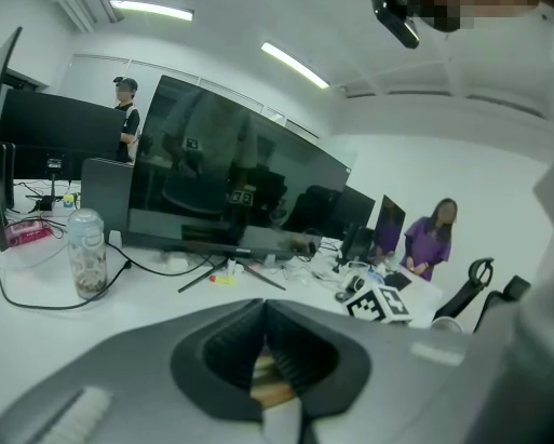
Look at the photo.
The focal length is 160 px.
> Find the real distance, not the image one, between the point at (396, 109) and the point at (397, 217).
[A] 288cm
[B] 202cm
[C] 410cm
[A]
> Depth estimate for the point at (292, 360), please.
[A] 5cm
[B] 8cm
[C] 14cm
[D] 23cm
[B]
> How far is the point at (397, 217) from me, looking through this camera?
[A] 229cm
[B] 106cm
[B]
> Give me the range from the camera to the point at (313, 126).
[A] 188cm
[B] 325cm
[B]
